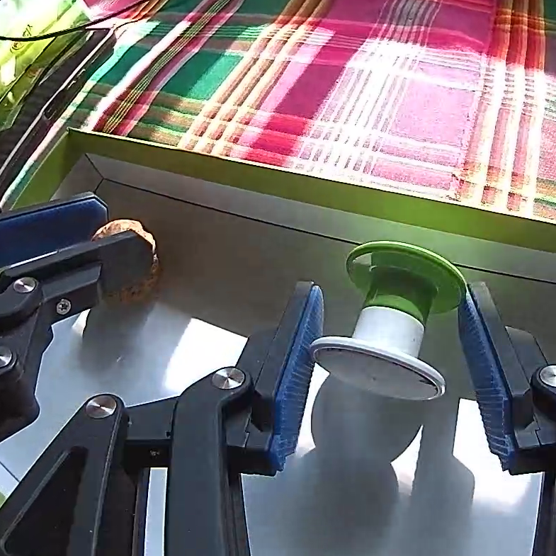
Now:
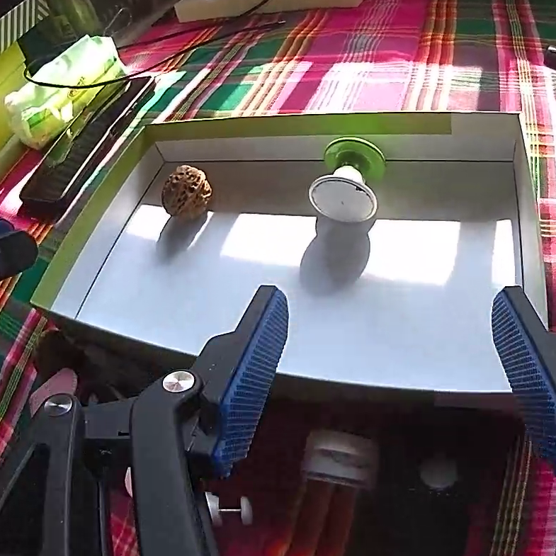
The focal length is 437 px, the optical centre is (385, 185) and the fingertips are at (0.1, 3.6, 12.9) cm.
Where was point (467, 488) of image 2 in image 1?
out of view
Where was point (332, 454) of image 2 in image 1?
out of view
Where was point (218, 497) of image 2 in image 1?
out of view
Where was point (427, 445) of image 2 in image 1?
out of view
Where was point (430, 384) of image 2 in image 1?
out of view
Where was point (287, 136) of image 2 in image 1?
[291, 200]
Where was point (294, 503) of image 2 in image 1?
out of view
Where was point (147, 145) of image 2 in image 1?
[74, 157]
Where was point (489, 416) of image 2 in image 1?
out of view
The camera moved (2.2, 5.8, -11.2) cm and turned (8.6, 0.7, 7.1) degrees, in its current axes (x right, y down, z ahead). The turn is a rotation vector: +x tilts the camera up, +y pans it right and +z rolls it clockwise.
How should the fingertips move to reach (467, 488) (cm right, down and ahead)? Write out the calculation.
Match in image 1: out of view, so can't triangulate
Estimated depth: about 11.7 cm
Right of the camera: about 2.7 cm
Down from the camera: about 10.0 cm
Offset = (right, down, depth) - fingertips = (2.7, 10.0, 11.7) - (0.1, 3.6, 12.9) = (2.6, 6.4, -1.2) cm
Between the fingers? no
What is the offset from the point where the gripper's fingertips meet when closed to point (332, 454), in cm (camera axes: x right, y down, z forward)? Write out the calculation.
Match in image 1: out of view, so can't triangulate
Estimated depth: about 12.5 cm
Right of the camera: about -1.8 cm
Down from the camera: about 9.0 cm
Offset = (right, down, depth) - fingertips = (-1.8, 9.0, 12.5) - (0.1, 3.6, 12.9) = (-1.9, 5.4, -0.4) cm
Between the fingers? no
